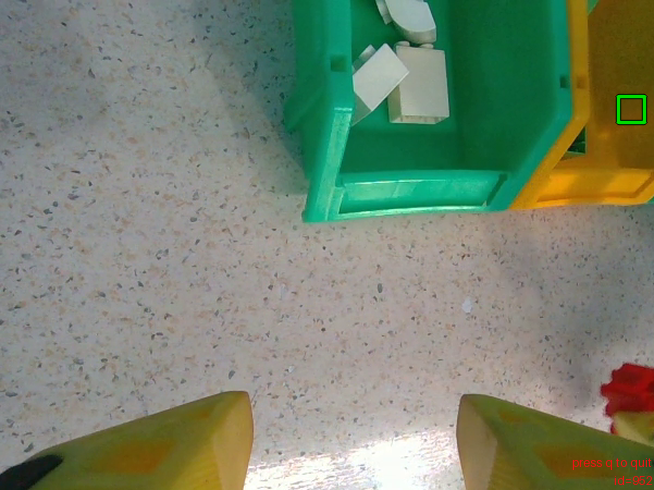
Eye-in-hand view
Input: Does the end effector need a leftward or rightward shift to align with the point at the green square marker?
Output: Right.
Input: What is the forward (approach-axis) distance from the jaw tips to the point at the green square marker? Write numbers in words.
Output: Twenty-four centimetres.
